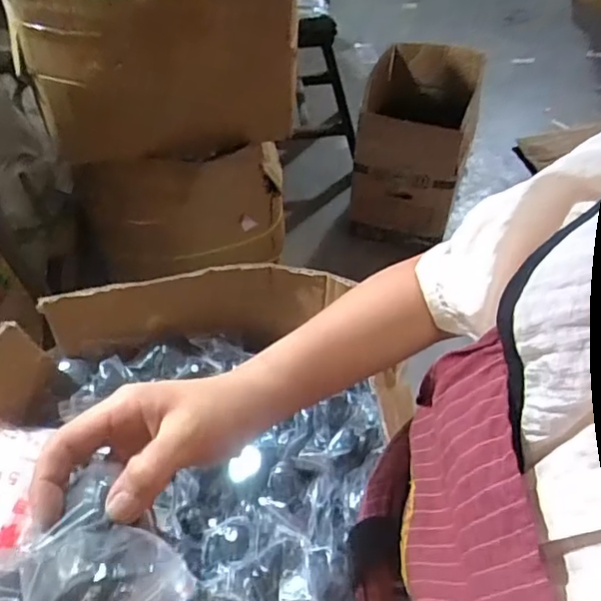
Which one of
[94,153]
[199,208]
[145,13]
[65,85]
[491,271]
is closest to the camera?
[491,271]

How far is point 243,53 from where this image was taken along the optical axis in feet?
3.51

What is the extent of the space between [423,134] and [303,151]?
0.59 m

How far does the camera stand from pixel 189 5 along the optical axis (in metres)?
0.99

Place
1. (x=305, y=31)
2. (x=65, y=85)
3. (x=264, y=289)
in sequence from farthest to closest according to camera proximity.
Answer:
(x=305, y=31) > (x=65, y=85) > (x=264, y=289)

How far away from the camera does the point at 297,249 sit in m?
1.82

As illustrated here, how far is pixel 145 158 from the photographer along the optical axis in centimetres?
128.5

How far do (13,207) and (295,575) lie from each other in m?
1.31

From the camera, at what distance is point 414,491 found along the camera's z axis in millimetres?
398

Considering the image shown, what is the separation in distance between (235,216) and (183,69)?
0.48 m

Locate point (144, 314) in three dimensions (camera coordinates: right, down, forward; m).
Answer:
(-0.224, 0.021, 0.829)

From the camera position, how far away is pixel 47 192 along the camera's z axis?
61.94 inches

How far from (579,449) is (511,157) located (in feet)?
6.57

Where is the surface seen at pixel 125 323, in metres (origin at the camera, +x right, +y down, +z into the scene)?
(-0.252, 0.034, 0.834)

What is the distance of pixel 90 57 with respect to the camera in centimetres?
108.4

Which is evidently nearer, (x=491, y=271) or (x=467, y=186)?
(x=491, y=271)

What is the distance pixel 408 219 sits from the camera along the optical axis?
172.0 centimetres

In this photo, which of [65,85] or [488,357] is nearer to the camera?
[488,357]

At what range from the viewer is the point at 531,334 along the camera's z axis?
26.8cm

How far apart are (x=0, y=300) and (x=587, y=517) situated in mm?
1437

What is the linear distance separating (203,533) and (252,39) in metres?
0.84

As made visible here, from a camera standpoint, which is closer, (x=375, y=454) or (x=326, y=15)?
(x=375, y=454)

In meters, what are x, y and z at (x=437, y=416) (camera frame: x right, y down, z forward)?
(0.083, 0.071, 0.351)
